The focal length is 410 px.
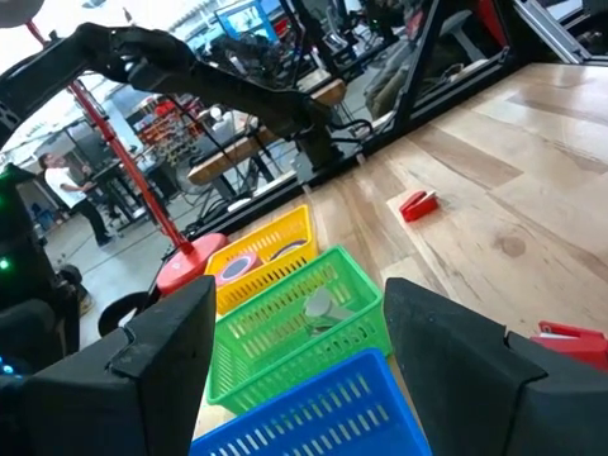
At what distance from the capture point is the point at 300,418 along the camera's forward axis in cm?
27.5

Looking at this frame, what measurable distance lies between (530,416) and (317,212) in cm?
61.7

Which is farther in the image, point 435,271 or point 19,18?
point 19,18

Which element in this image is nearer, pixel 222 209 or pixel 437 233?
pixel 437 233

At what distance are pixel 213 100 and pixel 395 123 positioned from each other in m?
0.346

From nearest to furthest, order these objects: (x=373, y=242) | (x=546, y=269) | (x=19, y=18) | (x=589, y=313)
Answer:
(x=589, y=313), (x=546, y=269), (x=373, y=242), (x=19, y=18)

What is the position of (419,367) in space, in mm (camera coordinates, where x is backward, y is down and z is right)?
(-90, 30, 25)

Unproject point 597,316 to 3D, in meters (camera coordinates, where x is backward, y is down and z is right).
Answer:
(-0.268, 0.055, 0.182)

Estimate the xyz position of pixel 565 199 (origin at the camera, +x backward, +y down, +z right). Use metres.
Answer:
(-0.377, -0.025, 0.228)

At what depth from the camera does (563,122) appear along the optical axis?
50.7cm

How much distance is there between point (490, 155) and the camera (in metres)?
0.525

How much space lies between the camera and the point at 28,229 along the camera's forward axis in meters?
0.379

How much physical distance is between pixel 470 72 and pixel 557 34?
0.588ft

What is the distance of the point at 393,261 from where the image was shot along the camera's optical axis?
1.411 ft

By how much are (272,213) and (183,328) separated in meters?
0.731

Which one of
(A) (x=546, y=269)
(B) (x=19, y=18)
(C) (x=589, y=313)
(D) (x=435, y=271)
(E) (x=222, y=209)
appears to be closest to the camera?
(C) (x=589, y=313)

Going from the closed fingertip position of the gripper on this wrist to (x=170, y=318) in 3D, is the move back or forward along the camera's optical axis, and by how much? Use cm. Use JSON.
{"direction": "back", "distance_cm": 3.2}

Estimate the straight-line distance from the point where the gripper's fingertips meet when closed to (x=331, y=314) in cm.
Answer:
25.5

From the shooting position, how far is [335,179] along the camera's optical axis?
2.510ft

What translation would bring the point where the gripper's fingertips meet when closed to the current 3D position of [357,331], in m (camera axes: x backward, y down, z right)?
(-0.204, 0.058, 0.039)

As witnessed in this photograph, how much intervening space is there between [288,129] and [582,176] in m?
0.444

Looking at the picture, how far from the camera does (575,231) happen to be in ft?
1.106

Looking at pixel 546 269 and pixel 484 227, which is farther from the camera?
pixel 484 227

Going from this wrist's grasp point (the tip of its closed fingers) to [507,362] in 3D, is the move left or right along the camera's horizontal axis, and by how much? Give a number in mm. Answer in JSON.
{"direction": "right", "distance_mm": 31}

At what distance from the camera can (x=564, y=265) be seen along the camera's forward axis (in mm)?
313

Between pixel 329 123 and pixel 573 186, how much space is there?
0.446 metres

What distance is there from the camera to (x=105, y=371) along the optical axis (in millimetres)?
58
